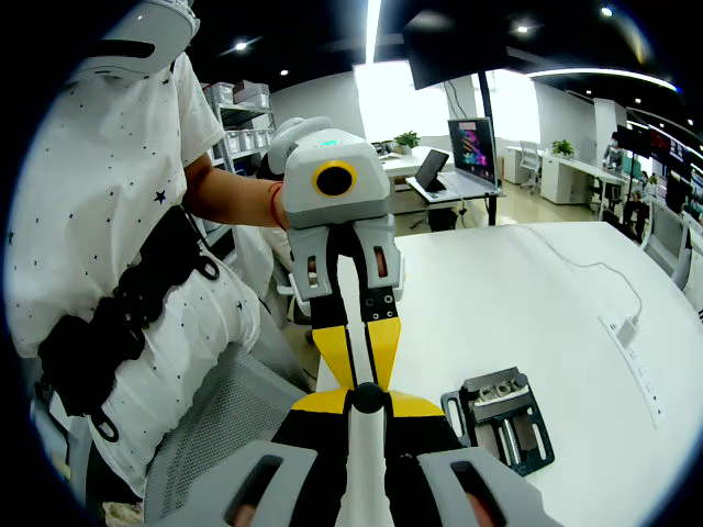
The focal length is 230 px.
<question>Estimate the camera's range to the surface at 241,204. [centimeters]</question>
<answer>27.5</answer>
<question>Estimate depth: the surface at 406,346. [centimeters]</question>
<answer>36.4</answer>
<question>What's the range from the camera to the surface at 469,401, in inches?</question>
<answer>9.2</answer>
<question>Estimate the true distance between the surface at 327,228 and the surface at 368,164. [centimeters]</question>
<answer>6.0</answer>
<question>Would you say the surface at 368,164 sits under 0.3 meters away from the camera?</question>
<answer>yes</answer>
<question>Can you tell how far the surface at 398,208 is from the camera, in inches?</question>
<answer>114.3</answer>
